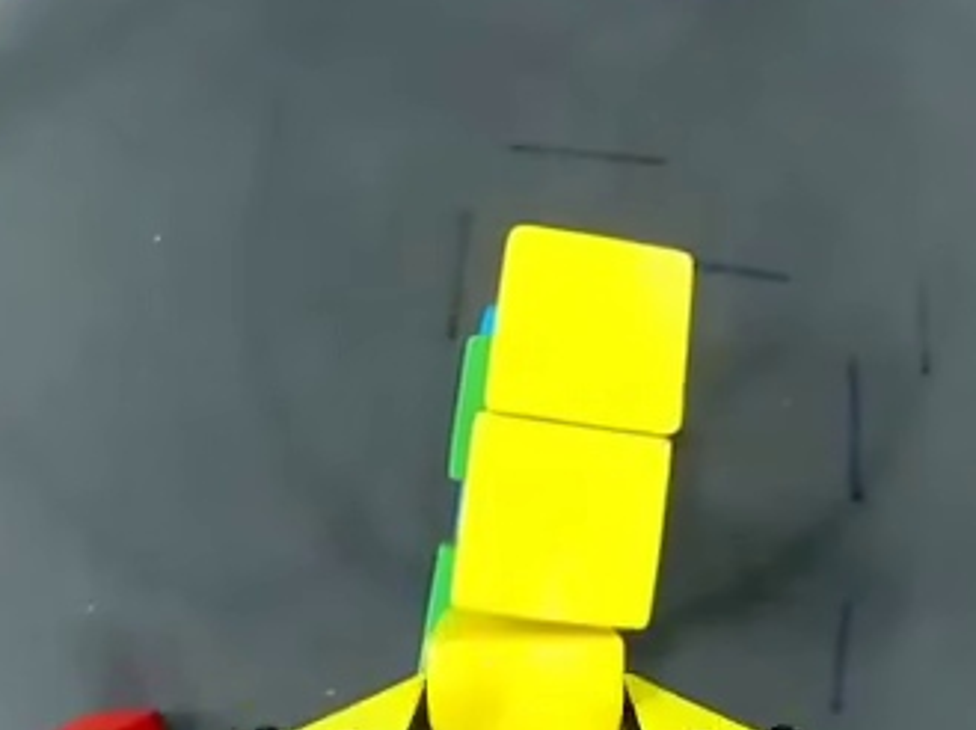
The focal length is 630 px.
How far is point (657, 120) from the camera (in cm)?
19.1
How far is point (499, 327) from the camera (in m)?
0.097
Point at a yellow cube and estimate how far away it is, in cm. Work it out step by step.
Location: (591, 307)
Opposite edges: (495, 316), (686, 343)
Size in the image = √((686 − 495)² + (343 − 316)²) = 193 px
Actual size ≈ 3.0 cm
Depth = focal length × actual size / size in the image = 630 × 3.0 / 193 = 9.8 cm
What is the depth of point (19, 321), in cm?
17.5
